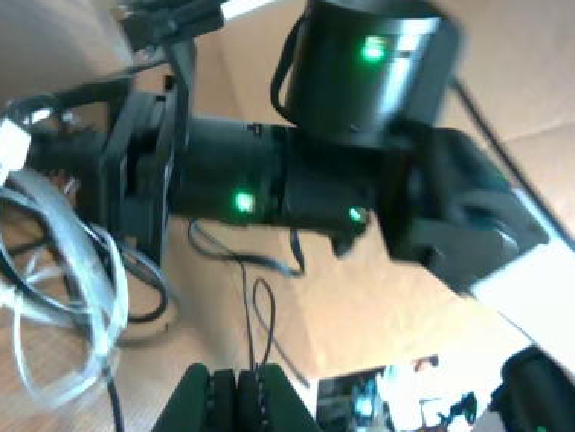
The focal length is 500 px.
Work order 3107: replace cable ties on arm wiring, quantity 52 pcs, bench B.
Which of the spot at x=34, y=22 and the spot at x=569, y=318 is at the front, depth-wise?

the spot at x=569, y=318

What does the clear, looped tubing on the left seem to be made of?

Clear plastic

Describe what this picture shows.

A black robot arm with green lights stretches across a tan surface, with loose cables and clear tubing around it.

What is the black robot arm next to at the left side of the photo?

Coiled clear tubing and cables

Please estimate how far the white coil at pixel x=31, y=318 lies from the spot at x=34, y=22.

22.2 centimetres

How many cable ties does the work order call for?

The work order calls for 52 pcs of cable ties.

